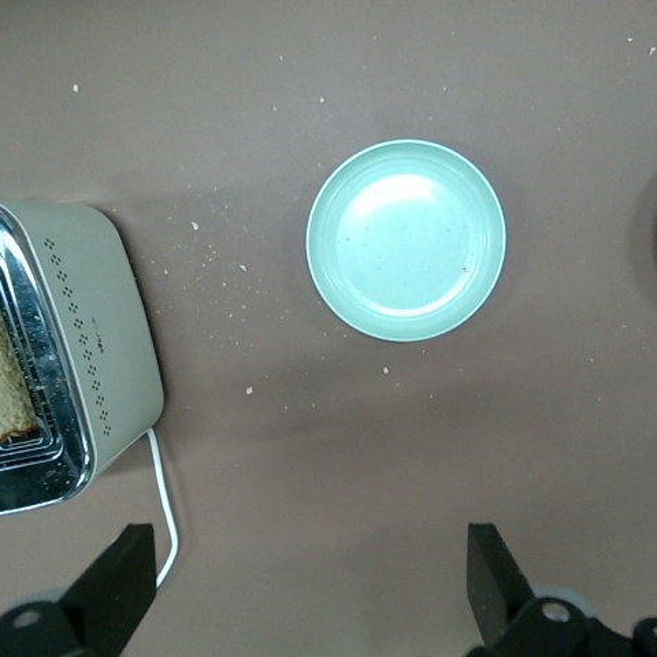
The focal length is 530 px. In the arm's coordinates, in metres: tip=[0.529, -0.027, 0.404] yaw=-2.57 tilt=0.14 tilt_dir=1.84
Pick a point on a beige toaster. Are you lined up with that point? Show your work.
Beige toaster: pixel (96, 342)
Where the gripper would land: (352, 311)
Offset right in the picture: about -0.213 m
Offset up in the picture: about -0.003 m
Picture right, in the arm's axes = (cos(yaw), sin(yaw)) = (cos(-2.57), sin(-2.57)) = (-0.841, -0.541)
Picture up, in the arm's axes = (-sin(yaw), cos(yaw)) = (0.541, -0.841)
Move = offset right * picture right + offset up * picture up = -0.213 * (-0.841, -0.541) + (-0.003) * (0.541, -0.841) = (0.178, 0.118) m
Goal = tip + move = (0.529, -0.027) + (0.178, 0.118) = (0.707, 0.091) m
Length of the move = sqrt(0.178^2 + 0.118^2) = 0.214 m
Lined up (within 0.02 m)? 0.214 >= 0.02, so no
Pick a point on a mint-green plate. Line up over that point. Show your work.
Mint-green plate: pixel (407, 240)
Where the gripper would land: (352, 311)
Offset right in the picture: about 0.058 m
Offset up in the picture: about 0.071 m
Picture right, in the arm's axes = (cos(yaw), sin(yaw)) = (cos(-2.57), sin(-2.57)) = (-0.841, -0.541)
Picture up, in the arm's axes = (-sin(yaw), cos(yaw)) = (0.541, -0.841)
Move = offset right * picture right + offset up * picture up = 0.058 * (-0.841, -0.541) + 0.071 * (0.541, -0.841) = (-0.010, -0.091) m
Goal = tip + move = (0.529, -0.027) + (-0.010, -0.091) = (0.519, -0.118) m
Length of the move = sqrt((-0.010)^2 + (-0.091)^2) = 0.092 m
Lined up before moving (within 0.02 m)? 0.092 >= 0.02, so no
